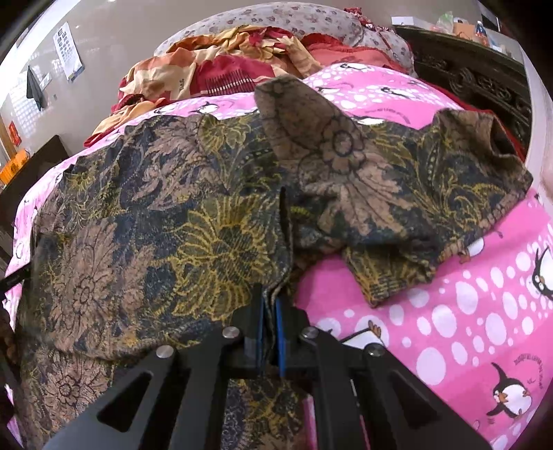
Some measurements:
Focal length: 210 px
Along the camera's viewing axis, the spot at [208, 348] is 2.7 inches out.
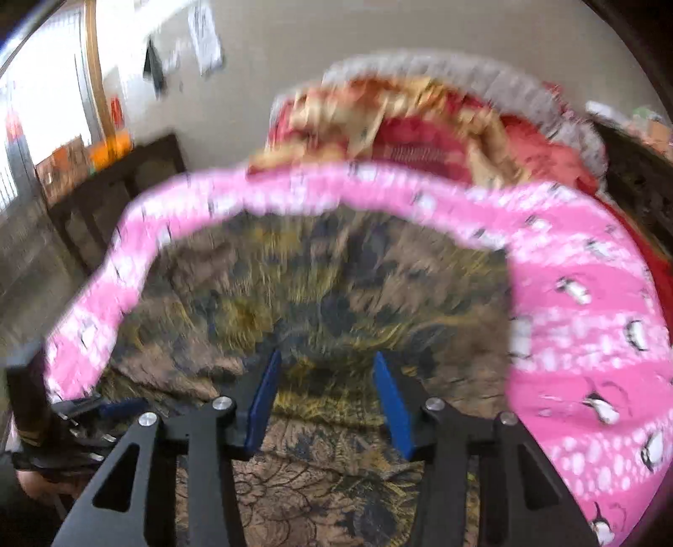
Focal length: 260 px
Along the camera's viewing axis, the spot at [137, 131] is 53.4 inches out.
